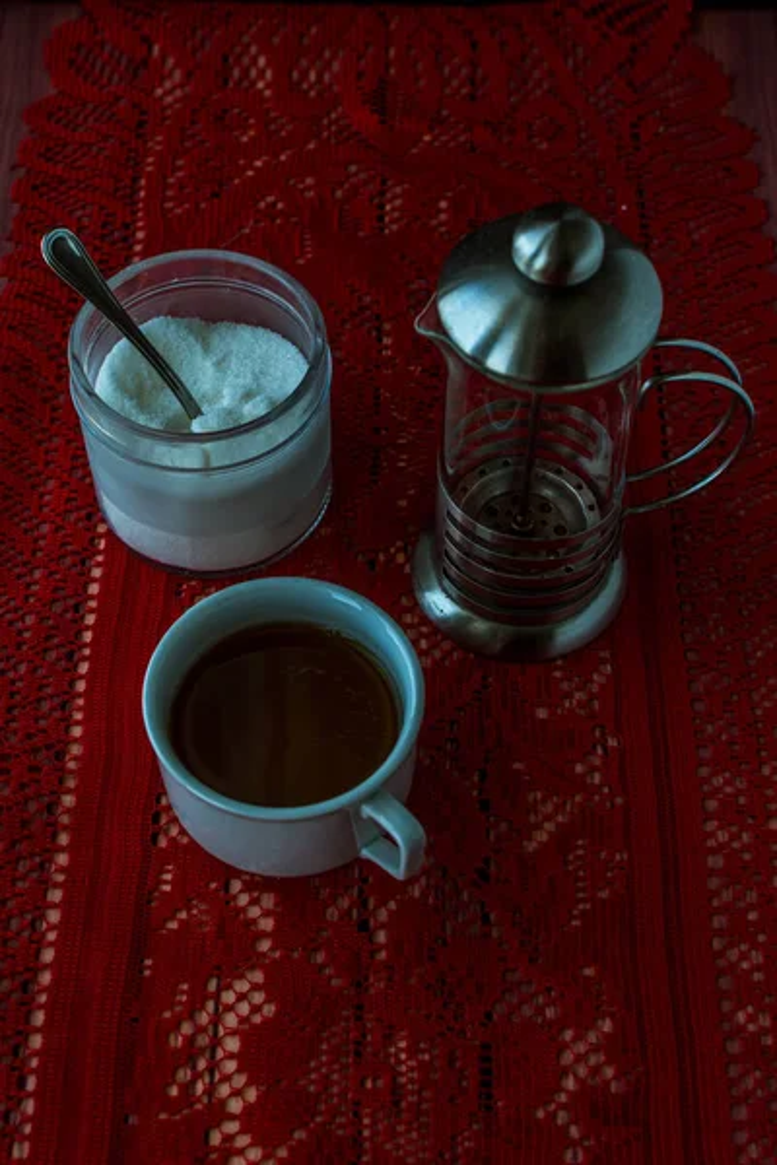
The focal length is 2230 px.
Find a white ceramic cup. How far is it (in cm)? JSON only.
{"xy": [315, 824], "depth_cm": 68.0}
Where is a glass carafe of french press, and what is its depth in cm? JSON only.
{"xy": [546, 430], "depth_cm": 78.9}
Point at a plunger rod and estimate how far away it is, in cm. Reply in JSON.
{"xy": [529, 466], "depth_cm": 75.2}
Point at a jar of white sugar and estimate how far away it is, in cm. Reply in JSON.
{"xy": [239, 399], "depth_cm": 76.6}
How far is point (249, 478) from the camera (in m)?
0.75
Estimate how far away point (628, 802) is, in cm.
73.7
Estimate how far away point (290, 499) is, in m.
0.77
